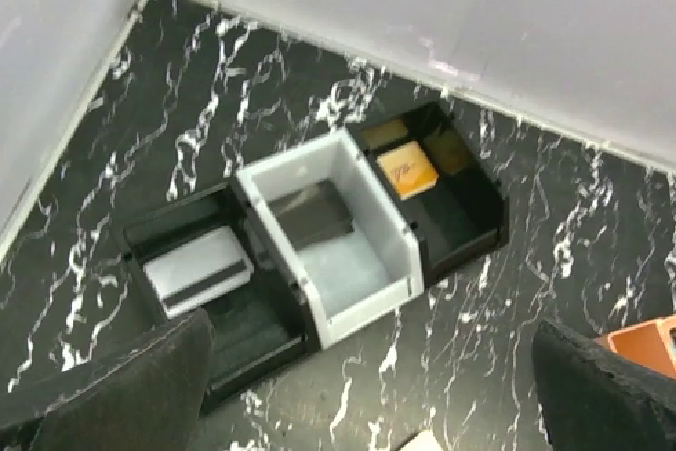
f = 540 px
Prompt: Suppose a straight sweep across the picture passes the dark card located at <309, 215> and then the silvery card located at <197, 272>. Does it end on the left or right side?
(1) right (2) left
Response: 2

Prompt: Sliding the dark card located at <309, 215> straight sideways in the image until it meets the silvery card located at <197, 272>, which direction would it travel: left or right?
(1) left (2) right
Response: 1

